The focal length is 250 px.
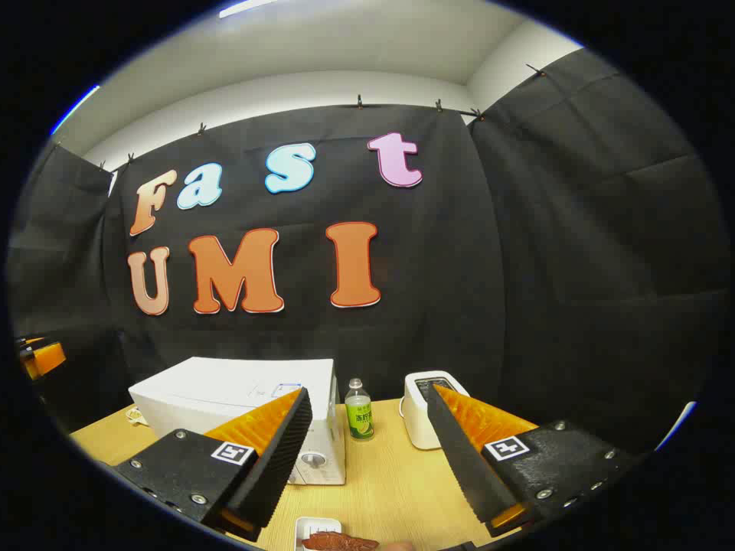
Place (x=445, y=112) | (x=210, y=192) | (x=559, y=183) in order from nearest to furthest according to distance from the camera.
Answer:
(x=559, y=183)
(x=210, y=192)
(x=445, y=112)

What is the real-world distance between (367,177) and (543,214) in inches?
26.42

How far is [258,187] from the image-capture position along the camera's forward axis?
813mm

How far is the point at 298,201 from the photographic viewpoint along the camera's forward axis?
824mm

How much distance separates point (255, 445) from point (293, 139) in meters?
1.082

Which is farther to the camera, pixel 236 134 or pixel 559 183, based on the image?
pixel 236 134

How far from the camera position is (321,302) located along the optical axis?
2.666ft

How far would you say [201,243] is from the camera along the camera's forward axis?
0.774 metres

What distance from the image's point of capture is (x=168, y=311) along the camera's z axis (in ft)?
2.498

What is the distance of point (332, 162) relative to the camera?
847 mm

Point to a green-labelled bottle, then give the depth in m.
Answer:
(358, 410), 0.496 m

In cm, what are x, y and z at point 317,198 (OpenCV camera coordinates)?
(-17.9, -31.4, 83.2)

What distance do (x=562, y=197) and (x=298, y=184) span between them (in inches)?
37.29

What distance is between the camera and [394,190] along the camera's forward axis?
0.863m

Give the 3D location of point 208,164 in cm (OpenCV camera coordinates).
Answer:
(-68.2, -55.2, 79.7)

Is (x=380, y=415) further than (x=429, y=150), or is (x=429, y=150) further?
(x=429, y=150)

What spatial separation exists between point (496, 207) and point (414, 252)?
0.476m

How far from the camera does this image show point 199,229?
782mm
